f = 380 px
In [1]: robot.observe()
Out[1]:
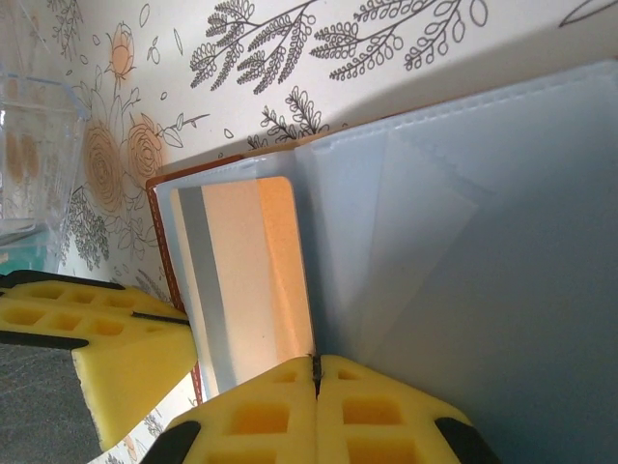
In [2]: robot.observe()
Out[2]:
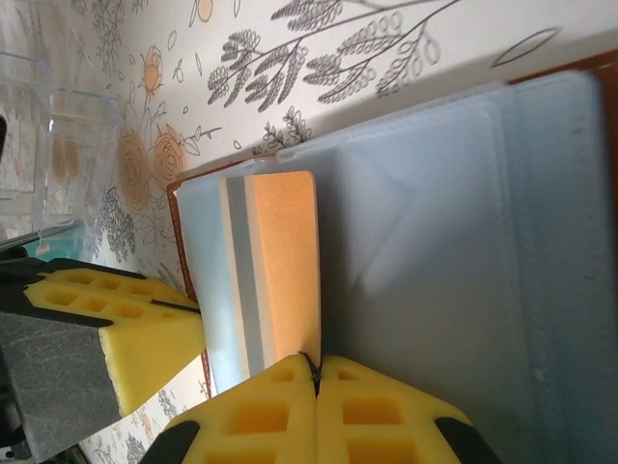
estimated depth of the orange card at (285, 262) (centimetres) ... 9.6
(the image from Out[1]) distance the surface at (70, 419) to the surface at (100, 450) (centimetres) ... 1.5
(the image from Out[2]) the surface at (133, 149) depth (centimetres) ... 18.9
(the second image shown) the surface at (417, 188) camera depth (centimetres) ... 7.7
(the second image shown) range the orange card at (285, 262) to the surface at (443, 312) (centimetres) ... 4.0
